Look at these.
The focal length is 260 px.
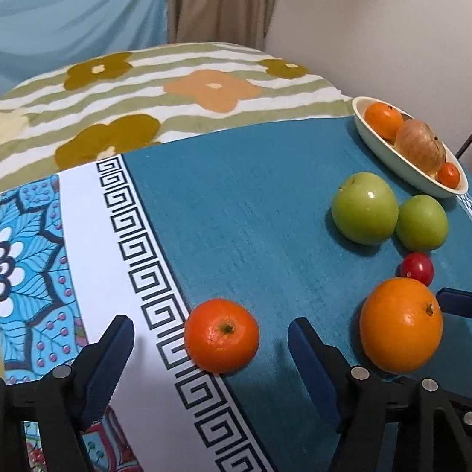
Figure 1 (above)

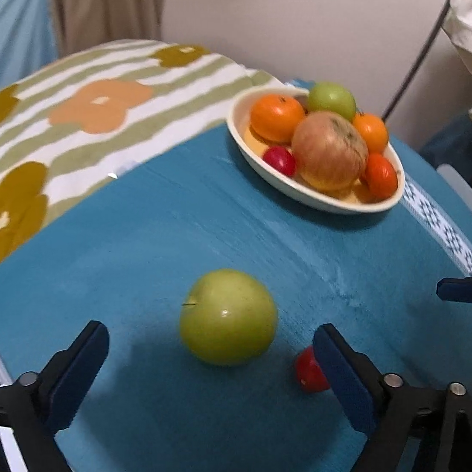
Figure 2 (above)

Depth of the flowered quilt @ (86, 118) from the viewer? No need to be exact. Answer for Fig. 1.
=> 57 cm
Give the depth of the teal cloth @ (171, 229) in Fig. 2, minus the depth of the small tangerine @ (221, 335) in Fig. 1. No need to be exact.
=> 8 cm
